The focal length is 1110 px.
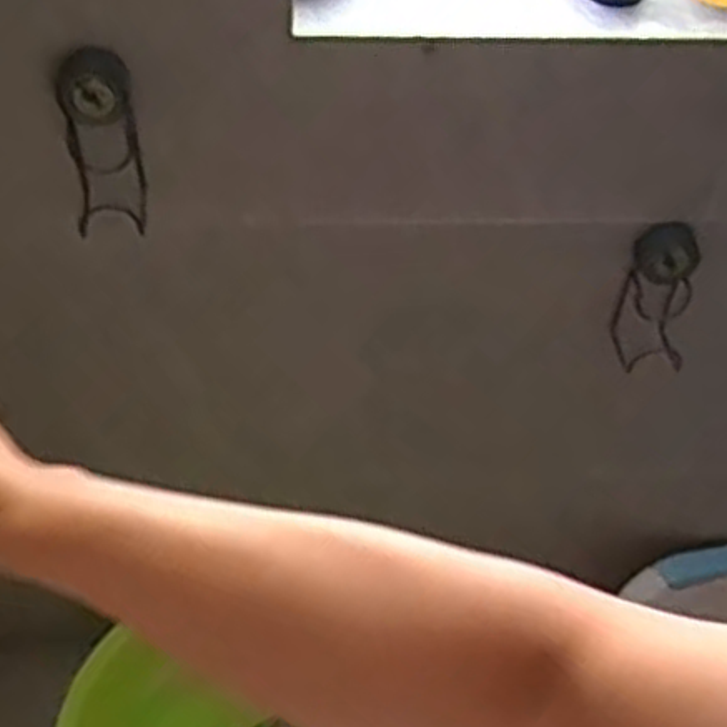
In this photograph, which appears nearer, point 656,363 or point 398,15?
point 398,15

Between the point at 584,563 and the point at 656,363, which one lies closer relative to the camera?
the point at 656,363

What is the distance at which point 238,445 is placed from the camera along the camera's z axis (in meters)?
1.22

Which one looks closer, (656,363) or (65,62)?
(65,62)

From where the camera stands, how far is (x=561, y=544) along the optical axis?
4.503 feet

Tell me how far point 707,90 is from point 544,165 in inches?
5.92

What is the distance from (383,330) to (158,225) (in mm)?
255

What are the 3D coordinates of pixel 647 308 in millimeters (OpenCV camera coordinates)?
(281, -55, 1111)

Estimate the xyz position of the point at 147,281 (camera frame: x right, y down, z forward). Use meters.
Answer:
(-0.211, -0.080, 1.065)

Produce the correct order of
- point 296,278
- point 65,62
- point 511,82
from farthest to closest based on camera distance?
point 296,278 → point 511,82 → point 65,62

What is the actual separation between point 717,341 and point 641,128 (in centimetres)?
31.9

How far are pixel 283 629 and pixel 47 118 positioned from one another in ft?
2.16

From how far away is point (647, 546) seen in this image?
57.72 inches

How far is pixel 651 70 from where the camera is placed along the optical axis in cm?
93.8

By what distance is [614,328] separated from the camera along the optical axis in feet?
3.68

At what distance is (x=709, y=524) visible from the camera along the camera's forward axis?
145.3 centimetres

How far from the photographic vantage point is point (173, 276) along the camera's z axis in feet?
3.49

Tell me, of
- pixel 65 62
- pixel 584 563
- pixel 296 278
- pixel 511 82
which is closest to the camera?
pixel 65 62

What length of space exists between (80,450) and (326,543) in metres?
0.85

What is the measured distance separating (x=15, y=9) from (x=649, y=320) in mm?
663

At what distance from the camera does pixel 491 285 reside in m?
1.07

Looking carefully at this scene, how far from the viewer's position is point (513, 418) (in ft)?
3.96

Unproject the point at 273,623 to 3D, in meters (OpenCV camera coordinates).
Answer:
(-0.031, 0.089, 0.381)
